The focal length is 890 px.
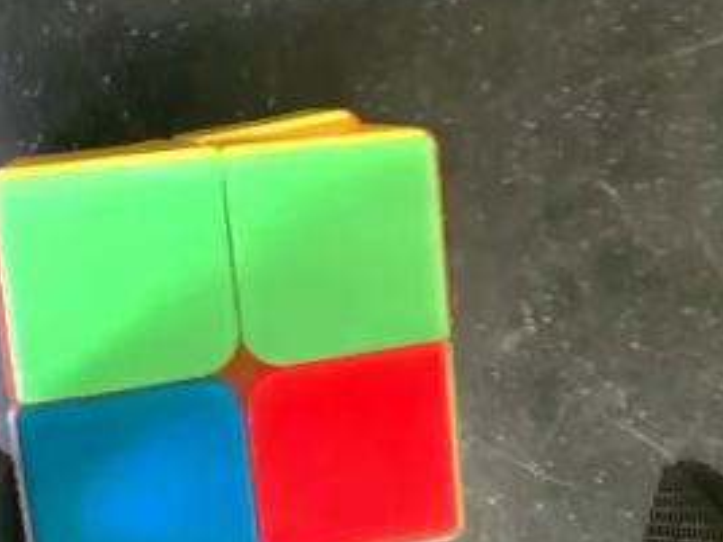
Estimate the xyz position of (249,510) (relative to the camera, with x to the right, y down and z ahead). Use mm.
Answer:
(-12, 26, 99)

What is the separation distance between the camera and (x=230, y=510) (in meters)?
0.098

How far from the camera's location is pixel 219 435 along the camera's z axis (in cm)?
9.6

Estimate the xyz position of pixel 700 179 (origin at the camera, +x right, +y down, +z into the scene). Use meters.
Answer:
(0.063, -0.017, 0.166)

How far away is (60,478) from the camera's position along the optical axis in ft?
0.303

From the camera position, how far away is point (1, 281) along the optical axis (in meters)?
0.089

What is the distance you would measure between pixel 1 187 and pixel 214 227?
0.022m

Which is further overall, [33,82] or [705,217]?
[705,217]

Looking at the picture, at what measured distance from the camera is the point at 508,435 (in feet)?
0.539

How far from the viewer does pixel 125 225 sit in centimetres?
9.1

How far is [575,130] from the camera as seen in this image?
158mm

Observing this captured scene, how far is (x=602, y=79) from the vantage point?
15.8 cm

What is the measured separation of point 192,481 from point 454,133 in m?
0.080

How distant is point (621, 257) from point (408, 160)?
80 mm

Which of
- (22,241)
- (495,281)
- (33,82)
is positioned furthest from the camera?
(495,281)

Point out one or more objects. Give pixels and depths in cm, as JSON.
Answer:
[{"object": "colourful cube", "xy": [219, 354], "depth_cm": 9.5}]

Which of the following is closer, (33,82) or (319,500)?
(319,500)

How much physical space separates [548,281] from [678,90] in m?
0.043
